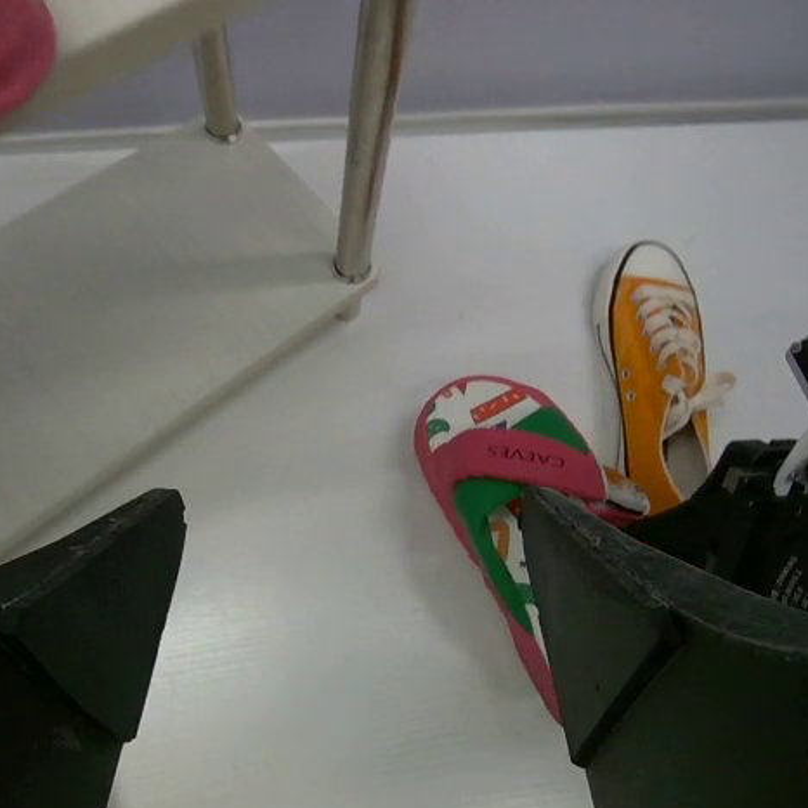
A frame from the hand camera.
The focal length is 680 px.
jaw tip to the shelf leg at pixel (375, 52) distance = 25.4 cm.
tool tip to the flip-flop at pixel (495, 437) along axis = 18.7 cm.
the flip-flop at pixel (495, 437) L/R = Right.
